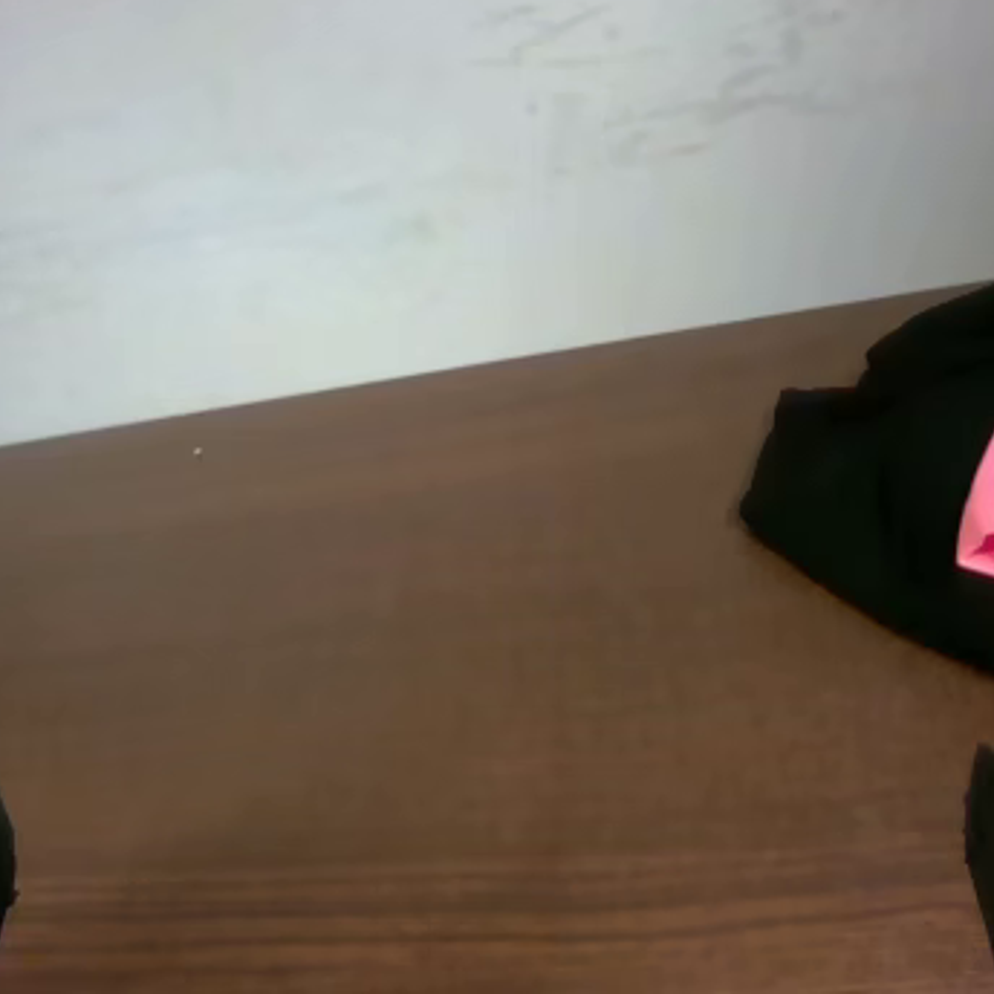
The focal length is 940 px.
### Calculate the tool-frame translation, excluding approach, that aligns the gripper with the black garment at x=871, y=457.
Right 165 millimetres, down 80 millimetres.

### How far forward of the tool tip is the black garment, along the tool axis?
273 millimetres.

